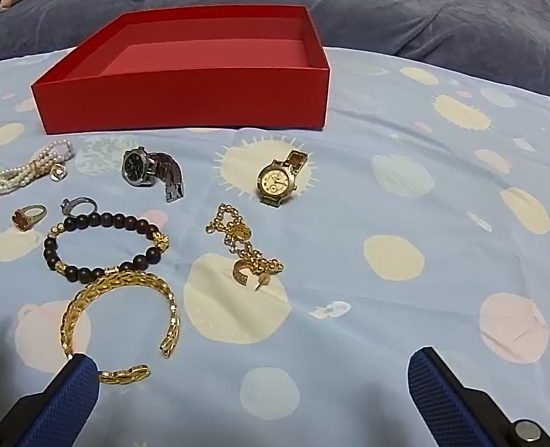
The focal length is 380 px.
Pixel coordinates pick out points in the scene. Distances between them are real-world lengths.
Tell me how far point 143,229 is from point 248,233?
0.059 m

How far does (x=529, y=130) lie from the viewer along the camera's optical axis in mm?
335

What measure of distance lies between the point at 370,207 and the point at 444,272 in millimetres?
61

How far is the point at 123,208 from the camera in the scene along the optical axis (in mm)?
219

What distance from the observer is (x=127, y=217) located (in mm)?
205

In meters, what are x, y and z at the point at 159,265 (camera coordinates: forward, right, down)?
(0.188, -0.059, 0.021)

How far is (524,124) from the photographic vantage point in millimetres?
343

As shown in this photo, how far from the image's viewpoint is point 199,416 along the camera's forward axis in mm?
134

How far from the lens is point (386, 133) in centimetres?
29.3

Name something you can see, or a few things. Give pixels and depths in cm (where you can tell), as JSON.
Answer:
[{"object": "empty red box", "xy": [182, 99], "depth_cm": 26.8}, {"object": "gold bangle", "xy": [119, 326]}]

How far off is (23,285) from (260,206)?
5.68 inches

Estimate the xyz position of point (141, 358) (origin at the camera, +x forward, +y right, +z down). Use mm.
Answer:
(151, -58, 58)

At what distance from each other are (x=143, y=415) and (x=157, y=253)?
3.34 inches

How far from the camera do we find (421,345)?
0.161 m

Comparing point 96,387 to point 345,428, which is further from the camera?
point 345,428

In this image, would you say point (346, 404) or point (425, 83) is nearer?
point (346, 404)

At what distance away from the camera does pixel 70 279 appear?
176mm

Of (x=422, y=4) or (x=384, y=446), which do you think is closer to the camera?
(x=384, y=446)
